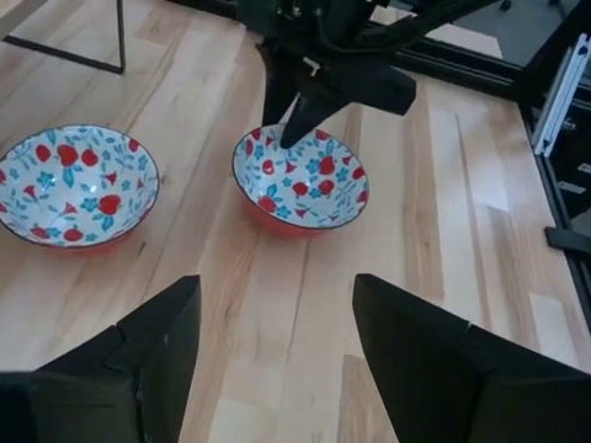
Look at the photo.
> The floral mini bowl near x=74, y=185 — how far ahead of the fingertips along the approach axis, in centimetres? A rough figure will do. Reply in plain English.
It's 24 centimeters.
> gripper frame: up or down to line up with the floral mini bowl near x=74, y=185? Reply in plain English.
Move the gripper down.
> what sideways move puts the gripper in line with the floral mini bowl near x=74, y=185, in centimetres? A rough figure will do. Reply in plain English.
16 centimeters left, more or less.
